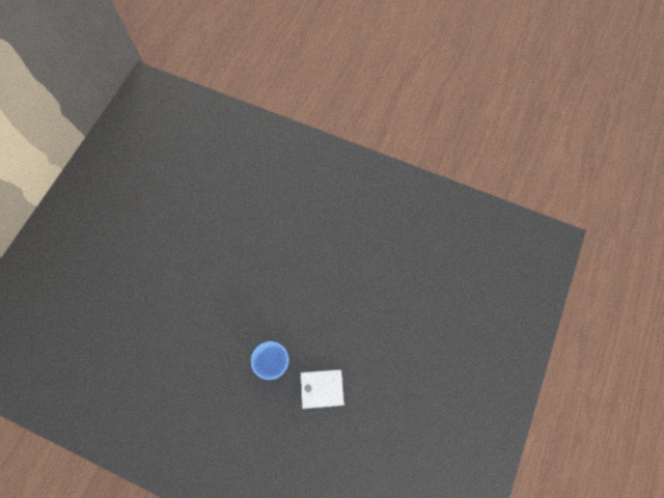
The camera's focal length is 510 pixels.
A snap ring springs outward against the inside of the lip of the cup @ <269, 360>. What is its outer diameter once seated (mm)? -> 58 millimetres
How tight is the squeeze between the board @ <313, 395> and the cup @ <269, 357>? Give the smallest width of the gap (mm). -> 28 millimetres
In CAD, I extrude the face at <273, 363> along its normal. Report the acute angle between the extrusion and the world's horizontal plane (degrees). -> 90°
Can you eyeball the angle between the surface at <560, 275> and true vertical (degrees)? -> 90°
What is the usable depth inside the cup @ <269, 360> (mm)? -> 44 millimetres
